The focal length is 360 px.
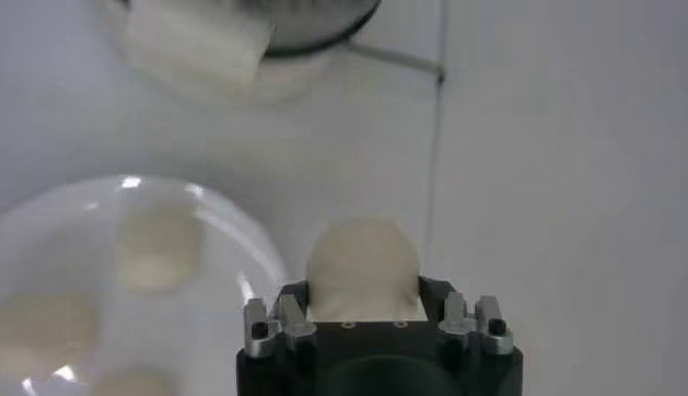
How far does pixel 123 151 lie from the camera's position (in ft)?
1.243

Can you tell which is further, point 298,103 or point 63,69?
point 298,103

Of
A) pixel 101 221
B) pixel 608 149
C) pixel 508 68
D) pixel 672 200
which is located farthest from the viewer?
pixel 672 200

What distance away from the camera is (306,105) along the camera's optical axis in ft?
1.532

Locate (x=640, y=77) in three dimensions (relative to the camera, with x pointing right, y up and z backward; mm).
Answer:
(652, 266, -780)

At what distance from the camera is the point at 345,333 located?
0.154 meters

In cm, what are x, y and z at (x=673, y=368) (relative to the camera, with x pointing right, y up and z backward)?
(70.8, -36.5, -75.0)

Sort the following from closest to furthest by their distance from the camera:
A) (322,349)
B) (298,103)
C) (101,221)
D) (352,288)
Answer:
(322,349) < (352,288) < (101,221) < (298,103)

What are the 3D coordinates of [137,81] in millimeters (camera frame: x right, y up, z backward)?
(-222, 125, -390)

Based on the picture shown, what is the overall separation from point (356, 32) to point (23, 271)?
1.221ft

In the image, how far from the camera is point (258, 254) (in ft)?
1.323

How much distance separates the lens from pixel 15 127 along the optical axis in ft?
1.132

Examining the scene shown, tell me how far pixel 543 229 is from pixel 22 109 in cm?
72.5

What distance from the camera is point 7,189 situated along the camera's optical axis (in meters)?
0.338

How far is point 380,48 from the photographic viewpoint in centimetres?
52.0

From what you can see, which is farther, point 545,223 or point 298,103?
point 545,223

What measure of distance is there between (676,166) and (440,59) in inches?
27.01

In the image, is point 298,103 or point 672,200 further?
point 672,200

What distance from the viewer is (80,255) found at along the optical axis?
349mm

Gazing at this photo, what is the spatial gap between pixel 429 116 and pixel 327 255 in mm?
382

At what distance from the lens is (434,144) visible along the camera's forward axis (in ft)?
1.782

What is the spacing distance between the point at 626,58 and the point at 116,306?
39.96 inches

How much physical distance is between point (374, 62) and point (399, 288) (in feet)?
1.259
